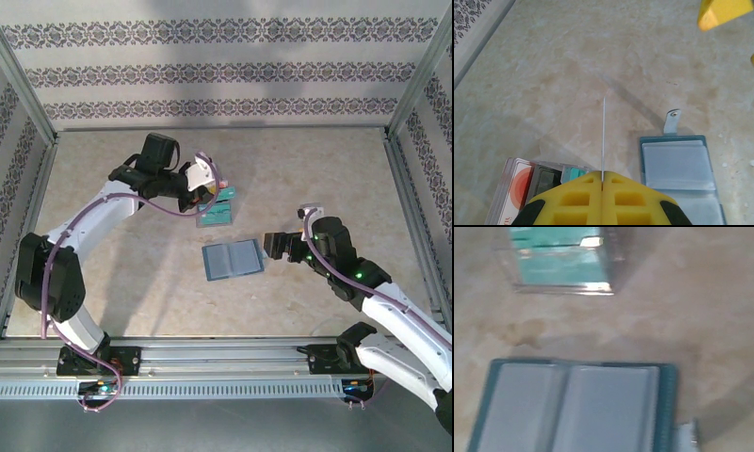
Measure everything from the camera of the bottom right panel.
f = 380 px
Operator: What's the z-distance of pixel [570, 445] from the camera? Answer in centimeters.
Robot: approximately 27.1 centimeters
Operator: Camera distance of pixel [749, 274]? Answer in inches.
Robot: approximately 10.8 inches
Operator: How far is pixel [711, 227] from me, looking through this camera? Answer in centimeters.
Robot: approximately 30.4 centimeters
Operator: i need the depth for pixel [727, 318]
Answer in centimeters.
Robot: approximately 26.8 centimeters
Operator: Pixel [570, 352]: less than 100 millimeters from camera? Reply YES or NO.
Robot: NO
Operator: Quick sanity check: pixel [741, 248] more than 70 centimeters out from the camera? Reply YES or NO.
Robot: NO
